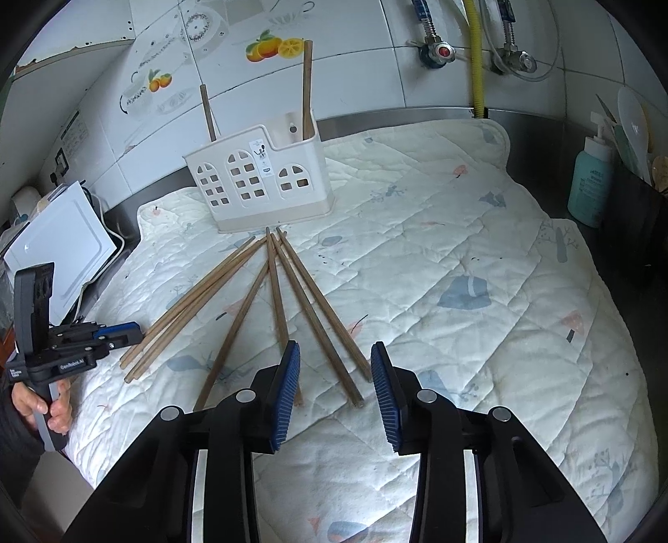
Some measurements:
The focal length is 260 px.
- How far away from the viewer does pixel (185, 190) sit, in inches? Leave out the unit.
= 17.2
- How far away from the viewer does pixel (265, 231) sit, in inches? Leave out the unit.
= 13.5
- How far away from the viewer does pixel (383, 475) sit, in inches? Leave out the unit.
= 4.4
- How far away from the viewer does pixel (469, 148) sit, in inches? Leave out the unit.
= 12.7
